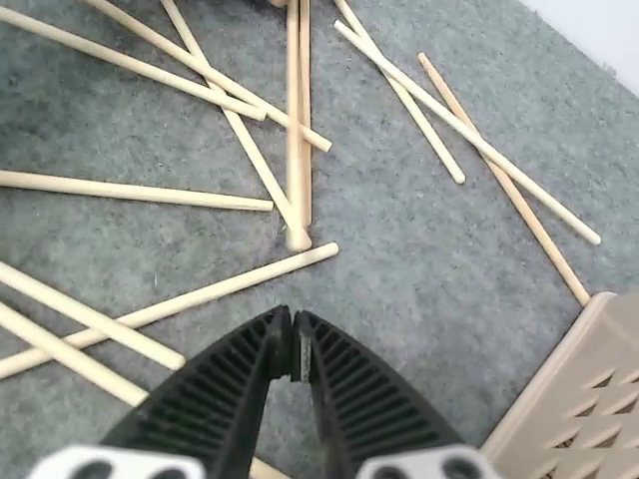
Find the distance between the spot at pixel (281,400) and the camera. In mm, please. 186 millimeters.
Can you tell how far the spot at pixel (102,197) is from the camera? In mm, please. 201 millimeters.
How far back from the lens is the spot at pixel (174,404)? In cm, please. 8.9 centimeters.
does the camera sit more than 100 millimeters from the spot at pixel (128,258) Yes.
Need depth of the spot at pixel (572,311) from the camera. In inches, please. 9.9 inches.
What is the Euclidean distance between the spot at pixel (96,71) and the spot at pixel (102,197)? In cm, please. 7.1 centimeters.
